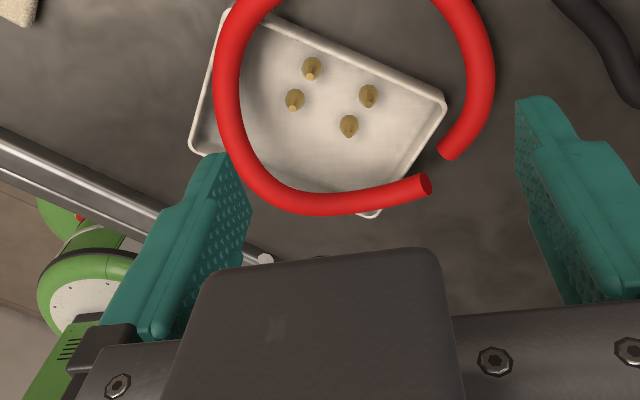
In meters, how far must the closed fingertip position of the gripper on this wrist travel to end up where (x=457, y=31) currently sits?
0.202

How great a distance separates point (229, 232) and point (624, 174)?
0.110m

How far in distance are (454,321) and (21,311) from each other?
2232 mm

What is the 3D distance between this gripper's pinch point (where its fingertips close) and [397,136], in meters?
0.239

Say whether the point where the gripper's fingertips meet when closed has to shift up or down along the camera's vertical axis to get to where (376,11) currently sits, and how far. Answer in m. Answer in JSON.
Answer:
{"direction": "up", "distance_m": 0.124}

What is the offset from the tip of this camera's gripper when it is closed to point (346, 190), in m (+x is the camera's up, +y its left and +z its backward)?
(-0.005, -0.008, -0.268)

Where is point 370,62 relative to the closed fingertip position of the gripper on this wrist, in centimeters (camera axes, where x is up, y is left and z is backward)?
(8.9, -2.1, -18.2)

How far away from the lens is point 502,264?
0.473 m

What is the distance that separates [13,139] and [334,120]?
0.293 m

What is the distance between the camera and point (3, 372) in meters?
1.704

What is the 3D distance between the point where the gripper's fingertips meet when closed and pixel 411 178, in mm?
220

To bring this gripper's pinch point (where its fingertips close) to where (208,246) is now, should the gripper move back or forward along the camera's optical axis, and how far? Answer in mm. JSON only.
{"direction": "back", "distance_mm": 23}

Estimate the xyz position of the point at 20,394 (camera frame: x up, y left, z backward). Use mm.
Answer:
(-724, 1115, -1686)

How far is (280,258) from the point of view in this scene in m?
0.492

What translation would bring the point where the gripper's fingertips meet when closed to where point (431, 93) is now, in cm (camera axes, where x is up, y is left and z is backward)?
(6.7, -6.7, -18.5)

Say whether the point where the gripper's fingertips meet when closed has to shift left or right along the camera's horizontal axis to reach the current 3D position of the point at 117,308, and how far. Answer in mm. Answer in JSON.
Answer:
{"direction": "left", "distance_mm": 65}

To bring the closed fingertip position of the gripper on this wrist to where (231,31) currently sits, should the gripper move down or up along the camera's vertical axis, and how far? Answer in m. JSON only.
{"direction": "up", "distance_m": 0.099}

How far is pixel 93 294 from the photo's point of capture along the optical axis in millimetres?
956

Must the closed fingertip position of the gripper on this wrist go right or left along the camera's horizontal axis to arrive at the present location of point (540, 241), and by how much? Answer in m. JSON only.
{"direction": "right", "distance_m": 0.043}

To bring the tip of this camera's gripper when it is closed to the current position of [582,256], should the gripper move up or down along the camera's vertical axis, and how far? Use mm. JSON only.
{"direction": "down", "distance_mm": 25}
